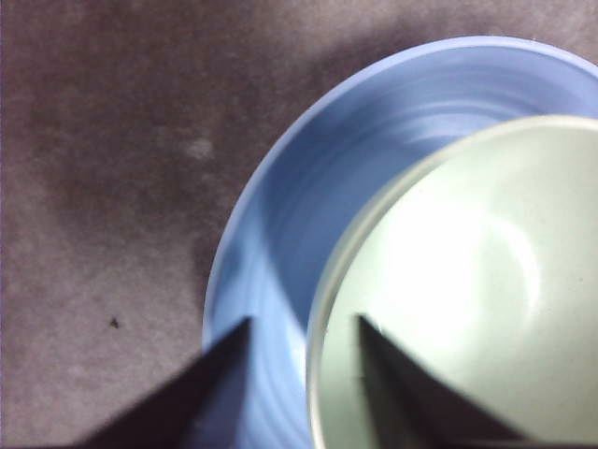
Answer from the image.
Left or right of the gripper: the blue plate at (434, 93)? Right.
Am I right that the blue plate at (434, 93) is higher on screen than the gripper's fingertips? Yes.
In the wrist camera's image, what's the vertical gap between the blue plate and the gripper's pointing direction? 2.4 in up.
